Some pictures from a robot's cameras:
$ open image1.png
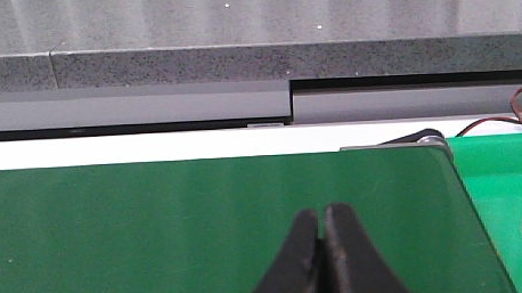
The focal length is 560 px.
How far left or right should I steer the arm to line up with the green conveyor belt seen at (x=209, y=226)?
Left: 6.6 centimeters.
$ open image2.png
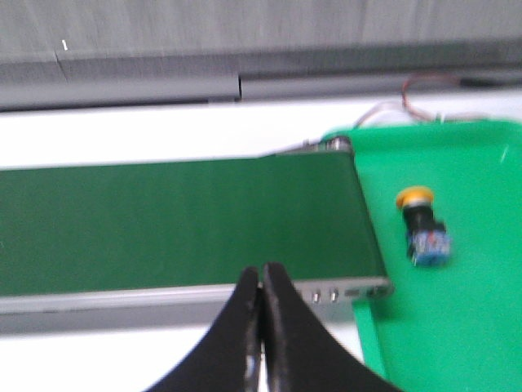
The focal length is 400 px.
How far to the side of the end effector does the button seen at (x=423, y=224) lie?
Right: 15.0 centimeters.
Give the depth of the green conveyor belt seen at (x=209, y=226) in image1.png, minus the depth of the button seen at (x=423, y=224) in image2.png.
-5.9 centimeters.
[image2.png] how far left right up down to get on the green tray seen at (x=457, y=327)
Right: 16.4 centimeters, down: 16.1 centimeters.
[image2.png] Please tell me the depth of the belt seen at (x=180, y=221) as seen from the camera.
34.9 centimeters.
